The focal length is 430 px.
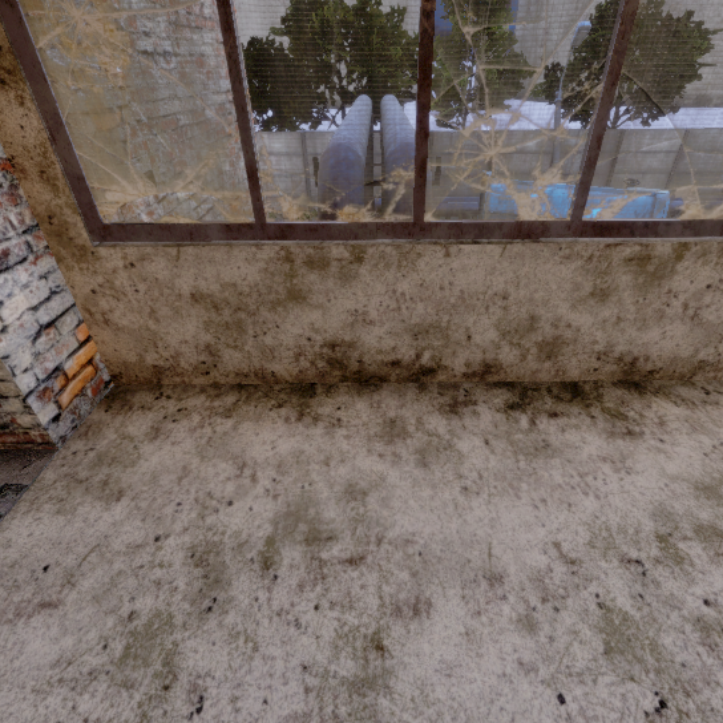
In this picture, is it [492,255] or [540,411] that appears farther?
[540,411]

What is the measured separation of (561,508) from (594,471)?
29 centimetres

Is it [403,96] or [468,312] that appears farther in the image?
[403,96]

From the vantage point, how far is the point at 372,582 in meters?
1.48

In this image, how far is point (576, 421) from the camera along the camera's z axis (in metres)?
2.10

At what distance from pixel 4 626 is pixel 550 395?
246cm

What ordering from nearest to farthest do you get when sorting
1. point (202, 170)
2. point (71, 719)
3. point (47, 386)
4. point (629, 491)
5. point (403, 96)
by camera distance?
point (71, 719)
point (629, 491)
point (47, 386)
point (202, 170)
point (403, 96)

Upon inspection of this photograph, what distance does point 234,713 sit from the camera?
119cm

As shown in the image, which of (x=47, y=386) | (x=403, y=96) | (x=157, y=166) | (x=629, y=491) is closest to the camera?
(x=629, y=491)

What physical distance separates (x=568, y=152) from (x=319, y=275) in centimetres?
2216

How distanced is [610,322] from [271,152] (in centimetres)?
2106

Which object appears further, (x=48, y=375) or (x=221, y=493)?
(x=48, y=375)

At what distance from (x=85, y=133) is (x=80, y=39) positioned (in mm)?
468

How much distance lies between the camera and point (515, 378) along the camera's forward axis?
2.39 metres

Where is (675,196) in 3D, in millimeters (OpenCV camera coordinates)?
(14239, -7444, 18695)

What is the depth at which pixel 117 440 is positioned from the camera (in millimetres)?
2127

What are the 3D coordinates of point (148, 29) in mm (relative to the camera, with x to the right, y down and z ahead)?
(-1408, -2204, 2968)

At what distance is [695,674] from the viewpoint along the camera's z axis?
3.92 ft

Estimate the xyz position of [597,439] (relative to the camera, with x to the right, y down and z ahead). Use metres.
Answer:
(1.15, 0.38, 2.00)

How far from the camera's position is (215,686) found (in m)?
1.25

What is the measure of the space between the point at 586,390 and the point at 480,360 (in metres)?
0.62

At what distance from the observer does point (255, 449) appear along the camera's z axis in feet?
6.68

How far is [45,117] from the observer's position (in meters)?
1.77
